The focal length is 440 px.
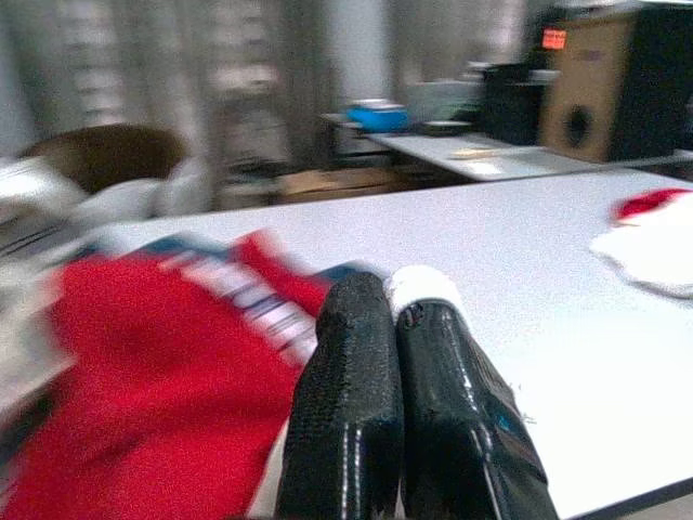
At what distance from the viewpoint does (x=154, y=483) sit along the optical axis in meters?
0.198

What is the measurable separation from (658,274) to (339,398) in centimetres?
58.5

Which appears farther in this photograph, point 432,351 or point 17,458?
point 17,458

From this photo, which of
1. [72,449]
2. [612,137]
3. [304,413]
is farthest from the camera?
[612,137]

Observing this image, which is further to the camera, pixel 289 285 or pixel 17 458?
pixel 289 285

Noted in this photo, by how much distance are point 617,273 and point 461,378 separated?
593 mm

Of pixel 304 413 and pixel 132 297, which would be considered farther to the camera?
pixel 132 297

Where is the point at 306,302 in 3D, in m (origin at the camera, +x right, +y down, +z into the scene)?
(-0.030, 0.032, 0.326)

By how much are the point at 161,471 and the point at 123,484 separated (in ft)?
0.054

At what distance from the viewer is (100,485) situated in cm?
20.1

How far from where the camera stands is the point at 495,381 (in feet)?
0.213

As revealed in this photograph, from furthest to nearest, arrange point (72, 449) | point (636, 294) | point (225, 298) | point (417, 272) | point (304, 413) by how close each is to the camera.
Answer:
1. point (636, 294)
2. point (225, 298)
3. point (72, 449)
4. point (417, 272)
5. point (304, 413)

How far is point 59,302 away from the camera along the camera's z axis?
24.2 centimetres

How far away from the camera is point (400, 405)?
0.061 m

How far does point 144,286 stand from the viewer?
0.258m

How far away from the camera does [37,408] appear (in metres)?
0.229

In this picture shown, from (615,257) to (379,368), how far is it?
2.062 ft

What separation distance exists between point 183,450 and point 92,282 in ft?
0.362

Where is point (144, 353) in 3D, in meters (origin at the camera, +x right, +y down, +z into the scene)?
(-0.109, 0.051, 0.236)

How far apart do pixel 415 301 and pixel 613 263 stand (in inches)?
23.75

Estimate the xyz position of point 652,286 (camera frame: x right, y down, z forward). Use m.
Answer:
(0.362, 0.032, 0.517)

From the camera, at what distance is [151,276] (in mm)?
264

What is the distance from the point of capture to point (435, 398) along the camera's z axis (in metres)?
0.061
